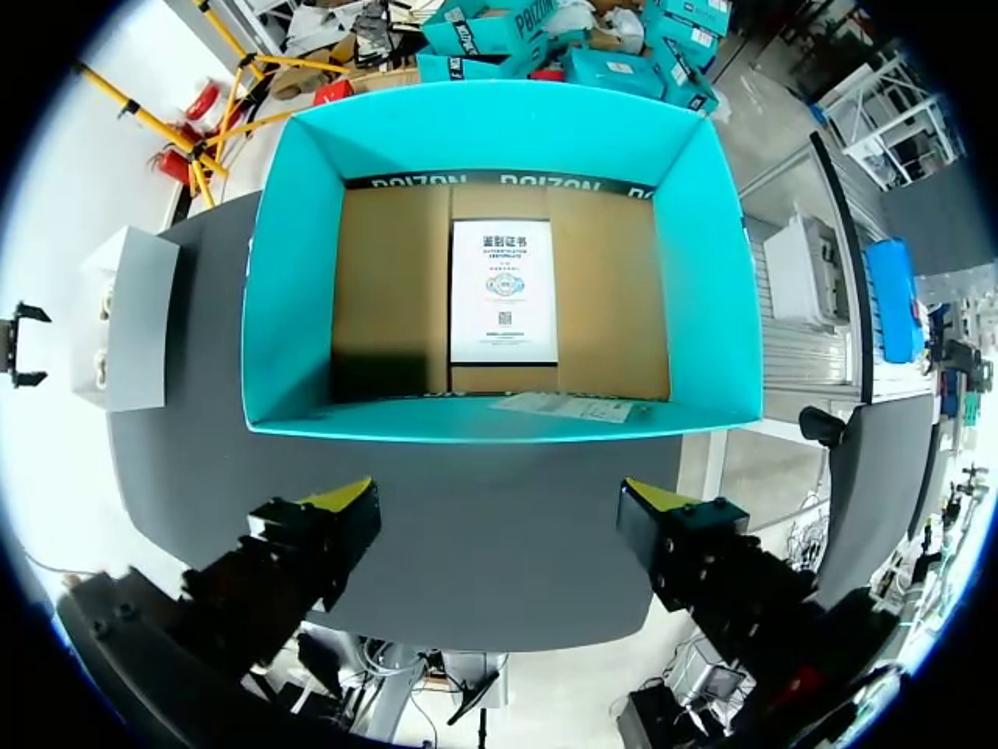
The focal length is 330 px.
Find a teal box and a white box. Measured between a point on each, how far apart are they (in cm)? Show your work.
Teal box: at (671, 164), depth ≈ 27.2 cm
White box: at (504, 315), depth ≈ 34.8 cm
Gap in the image plane ≈ 24.9 cm
Depth gap = 34.8 - 27.2 = 7.6 cm
Straight-line distance = sqrt(gap in the image plane^2 + depth gap^2) = sqrt(24.9^2 + 7.6^2) = 26.0 cm
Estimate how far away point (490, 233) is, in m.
0.345
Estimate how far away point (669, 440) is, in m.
0.351
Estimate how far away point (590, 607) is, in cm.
35.5
